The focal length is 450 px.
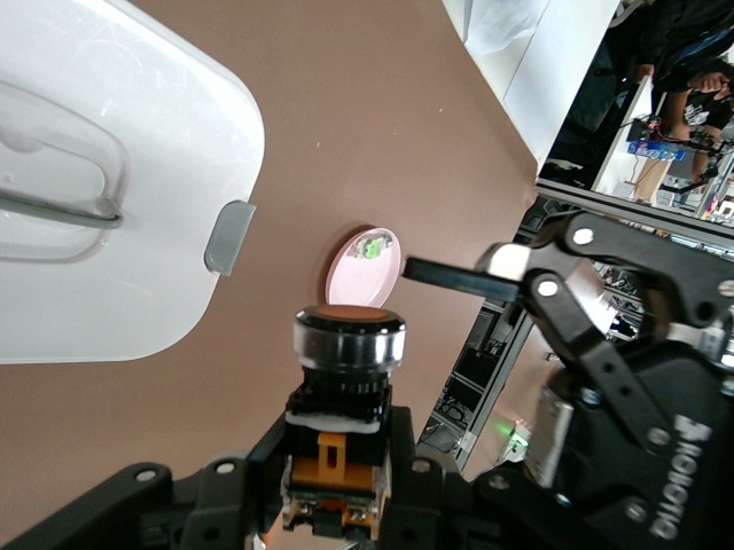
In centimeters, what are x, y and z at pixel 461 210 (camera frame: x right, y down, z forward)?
(20.2, -15.5, 98.7)

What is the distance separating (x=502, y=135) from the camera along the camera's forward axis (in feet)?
3.285

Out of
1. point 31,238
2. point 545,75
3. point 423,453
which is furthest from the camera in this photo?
point 545,75

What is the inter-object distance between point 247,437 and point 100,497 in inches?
26.47

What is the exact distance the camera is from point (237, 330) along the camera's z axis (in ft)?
2.050

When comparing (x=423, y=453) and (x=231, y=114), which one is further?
(x=231, y=114)

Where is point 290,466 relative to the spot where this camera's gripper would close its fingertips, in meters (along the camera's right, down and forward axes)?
(-0.014, -0.005, -0.029)

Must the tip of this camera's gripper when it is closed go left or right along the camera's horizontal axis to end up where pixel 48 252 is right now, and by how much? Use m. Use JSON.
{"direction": "left", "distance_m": 0.191}

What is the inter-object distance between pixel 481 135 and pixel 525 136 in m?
0.231

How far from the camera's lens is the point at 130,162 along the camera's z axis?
0.289m

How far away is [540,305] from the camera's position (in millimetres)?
145

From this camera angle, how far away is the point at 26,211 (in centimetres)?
22.8

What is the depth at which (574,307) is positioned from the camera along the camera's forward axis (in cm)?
14.3

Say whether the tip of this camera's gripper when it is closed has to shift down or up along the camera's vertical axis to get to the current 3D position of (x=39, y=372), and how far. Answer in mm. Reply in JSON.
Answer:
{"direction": "down", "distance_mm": 32}

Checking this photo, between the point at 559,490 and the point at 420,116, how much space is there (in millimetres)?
700

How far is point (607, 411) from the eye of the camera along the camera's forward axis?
0.134 metres

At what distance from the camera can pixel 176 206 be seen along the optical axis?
1.060 ft

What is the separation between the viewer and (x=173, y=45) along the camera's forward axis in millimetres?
283

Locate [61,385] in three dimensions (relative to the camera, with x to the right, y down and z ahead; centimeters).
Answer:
(-32.7, 11.2, 46.5)

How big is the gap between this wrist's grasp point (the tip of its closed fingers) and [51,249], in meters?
0.233

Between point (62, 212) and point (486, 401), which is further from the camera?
point (486, 401)

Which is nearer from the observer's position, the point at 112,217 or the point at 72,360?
the point at 112,217

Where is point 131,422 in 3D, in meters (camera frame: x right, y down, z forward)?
(-0.297, 0.177, 0.547)

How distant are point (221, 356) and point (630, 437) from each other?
569 mm

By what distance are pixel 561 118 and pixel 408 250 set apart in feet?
2.265

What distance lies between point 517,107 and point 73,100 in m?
0.947

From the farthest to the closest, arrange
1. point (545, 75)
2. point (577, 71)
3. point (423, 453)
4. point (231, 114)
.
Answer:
point (577, 71), point (545, 75), point (231, 114), point (423, 453)
